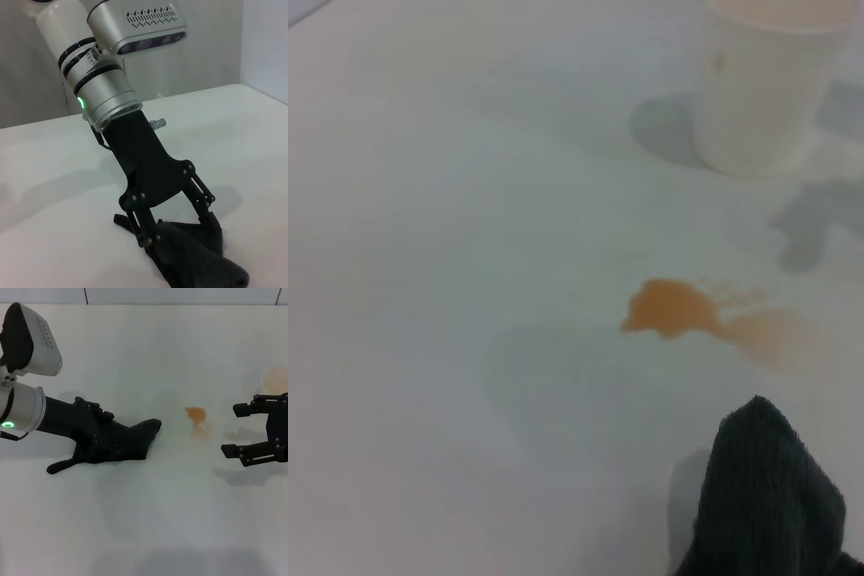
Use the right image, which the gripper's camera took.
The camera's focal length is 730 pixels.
Prompt: depth check: the cup at (760, 90) beyond the spot at (454, 87)? Return a boolean.
Response: false

Prompt: depth check: the spot at (447, 70) beyond the spot at (790, 99)? Return a boolean.
Response: true

Prompt: depth check: the stains at (675, 307) beyond the spot at (738, 497)? Return a boolean.
Response: true

Prompt: depth check: the spot at (522, 38) beyond the spot at (842, 266)? Return a boolean.
Response: true

Prompt: distance from camera to the spot at (760, 65) in inches? Roughly is fine. Use a full sentence.
Response: From the viewpoint of this photo, the spot at (760, 65) is 12 inches away.

Prompt: What's the as-the-crow-flies distance from the cup at (760, 90) to the stains at (675, 307) in inches? Roughly is fine. Use a full sentence.
Response: In the real scene, the cup at (760, 90) and the stains at (675, 307) are separated by 4 inches, point to point.

